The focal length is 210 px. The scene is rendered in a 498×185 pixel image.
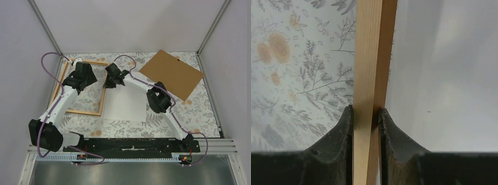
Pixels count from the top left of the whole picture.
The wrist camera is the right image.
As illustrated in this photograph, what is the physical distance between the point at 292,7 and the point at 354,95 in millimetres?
153

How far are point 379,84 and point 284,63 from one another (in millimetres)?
197

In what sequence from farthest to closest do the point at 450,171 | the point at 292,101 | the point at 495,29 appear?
the point at 292,101, the point at 495,29, the point at 450,171

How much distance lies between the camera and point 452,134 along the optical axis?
7.16 inches

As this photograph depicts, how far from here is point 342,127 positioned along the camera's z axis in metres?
0.106

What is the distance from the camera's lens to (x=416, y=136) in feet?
0.669

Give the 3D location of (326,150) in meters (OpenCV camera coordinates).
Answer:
(-0.018, 0.022, 0.078)

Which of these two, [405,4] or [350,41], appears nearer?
[405,4]

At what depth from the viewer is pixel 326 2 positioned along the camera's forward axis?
7.75 inches

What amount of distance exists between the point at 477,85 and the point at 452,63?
0.024 metres

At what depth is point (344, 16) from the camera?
19.3 centimetres

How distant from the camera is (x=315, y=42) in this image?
8.92 inches

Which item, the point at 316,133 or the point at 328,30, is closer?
the point at 328,30

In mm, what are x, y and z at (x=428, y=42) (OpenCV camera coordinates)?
(41, -39, 161)

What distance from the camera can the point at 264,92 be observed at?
0.336 meters

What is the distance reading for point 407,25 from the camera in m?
0.164

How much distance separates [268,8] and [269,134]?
0.239m

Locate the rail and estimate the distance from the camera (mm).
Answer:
(371, 39), 109 mm
